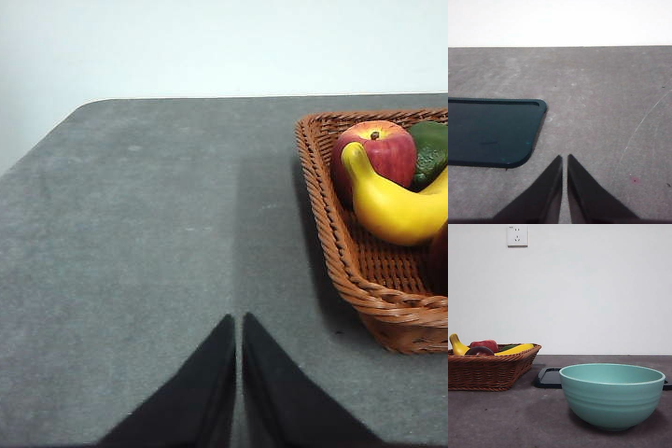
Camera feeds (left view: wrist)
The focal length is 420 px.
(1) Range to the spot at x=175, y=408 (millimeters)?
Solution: ~76mm
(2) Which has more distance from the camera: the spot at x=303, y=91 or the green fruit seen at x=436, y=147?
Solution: the spot at x=303, y=91
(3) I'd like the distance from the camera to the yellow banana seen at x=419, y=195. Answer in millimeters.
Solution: ~301mm
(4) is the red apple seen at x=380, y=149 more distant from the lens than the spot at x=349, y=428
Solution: yes
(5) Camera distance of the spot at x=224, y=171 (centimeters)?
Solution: ~47cm
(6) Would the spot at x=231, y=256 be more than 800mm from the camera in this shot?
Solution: no
